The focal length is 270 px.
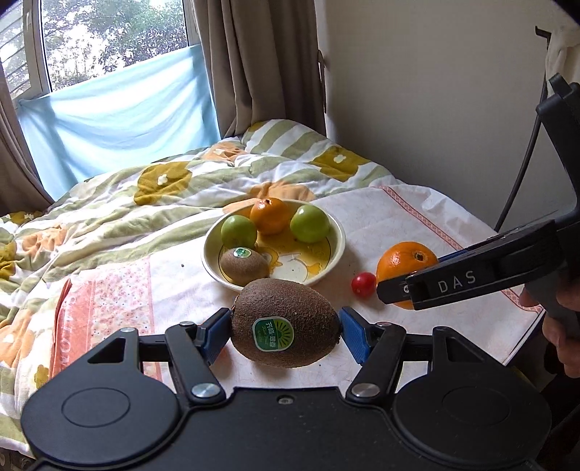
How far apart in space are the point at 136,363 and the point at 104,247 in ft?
2.87

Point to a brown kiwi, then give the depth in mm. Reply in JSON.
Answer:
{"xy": [285, 322], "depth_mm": 125}

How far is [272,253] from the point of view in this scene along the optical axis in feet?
1.28

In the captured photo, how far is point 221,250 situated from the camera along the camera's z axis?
39.9 cm

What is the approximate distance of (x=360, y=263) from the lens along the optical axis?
1.209 ft

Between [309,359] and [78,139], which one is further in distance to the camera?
[78,139]

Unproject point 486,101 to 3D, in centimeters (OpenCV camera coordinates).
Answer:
(63.2, -47.3, 57.2)

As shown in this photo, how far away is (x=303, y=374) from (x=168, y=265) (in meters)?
0.27

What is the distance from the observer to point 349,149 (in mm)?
1381

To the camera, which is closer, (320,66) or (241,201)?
(241,201)

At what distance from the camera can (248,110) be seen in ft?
3.92

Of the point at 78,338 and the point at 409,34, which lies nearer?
the point at 78,338

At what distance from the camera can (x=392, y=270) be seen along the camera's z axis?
0.643 ft

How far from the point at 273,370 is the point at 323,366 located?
0.05 meters

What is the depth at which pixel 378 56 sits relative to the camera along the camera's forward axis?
2.915 ft

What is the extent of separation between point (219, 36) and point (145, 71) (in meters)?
0.48

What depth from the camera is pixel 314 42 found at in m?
1.14

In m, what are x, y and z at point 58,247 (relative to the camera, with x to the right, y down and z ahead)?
(-0.846, -0.013, 0.745)
